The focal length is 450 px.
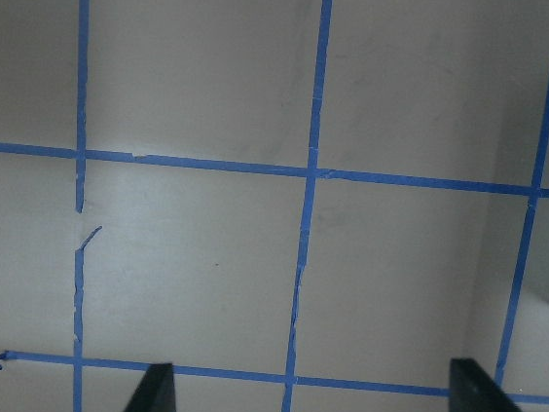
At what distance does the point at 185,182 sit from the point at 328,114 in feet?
0.550

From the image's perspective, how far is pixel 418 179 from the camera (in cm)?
48.0

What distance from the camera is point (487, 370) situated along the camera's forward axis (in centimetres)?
51.5

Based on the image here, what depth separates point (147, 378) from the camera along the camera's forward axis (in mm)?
134

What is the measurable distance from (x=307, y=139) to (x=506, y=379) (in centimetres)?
35.7

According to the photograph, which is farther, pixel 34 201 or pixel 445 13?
pixel 34 201

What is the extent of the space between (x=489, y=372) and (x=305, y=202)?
0.290 meters

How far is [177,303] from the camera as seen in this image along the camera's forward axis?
0.509 meters

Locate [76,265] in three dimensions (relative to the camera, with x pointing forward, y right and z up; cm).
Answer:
(50.4, -22.1, -6.6)

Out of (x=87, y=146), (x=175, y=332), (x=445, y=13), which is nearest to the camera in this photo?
(x=445, y=13)

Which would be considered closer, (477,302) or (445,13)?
(445,13)

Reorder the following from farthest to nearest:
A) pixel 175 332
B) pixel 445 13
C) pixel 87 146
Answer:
1. pixel 175 332
2. pixel 87 146
3. pixel 445 13

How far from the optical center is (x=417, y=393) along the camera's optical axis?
52.2 centimetres

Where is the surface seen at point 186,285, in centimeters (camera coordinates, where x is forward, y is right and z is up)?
(50.6, -9.8, -8.9)

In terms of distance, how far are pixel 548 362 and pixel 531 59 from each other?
33.5 centimetres

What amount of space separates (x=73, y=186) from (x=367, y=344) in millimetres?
369

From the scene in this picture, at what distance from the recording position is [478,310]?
1.651 feet

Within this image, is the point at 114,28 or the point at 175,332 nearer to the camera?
the point at 114,28

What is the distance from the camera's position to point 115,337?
518 mm

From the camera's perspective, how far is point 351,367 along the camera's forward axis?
0.518 meters

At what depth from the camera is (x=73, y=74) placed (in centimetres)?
46.9

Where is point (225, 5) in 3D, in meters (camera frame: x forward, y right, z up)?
(0.454, -0.049, 0.201)

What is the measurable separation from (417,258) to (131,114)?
1.122ft
